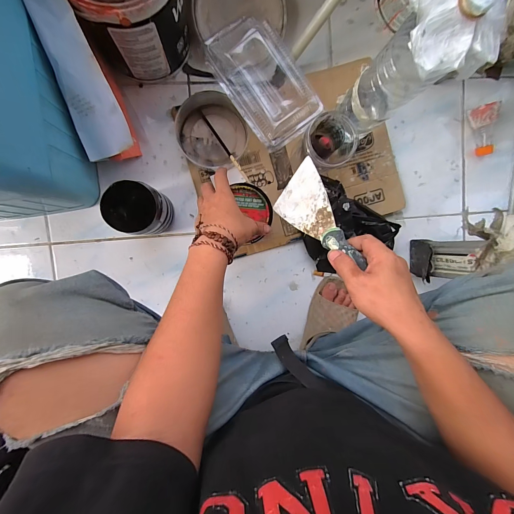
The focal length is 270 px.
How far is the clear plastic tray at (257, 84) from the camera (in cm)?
52.7
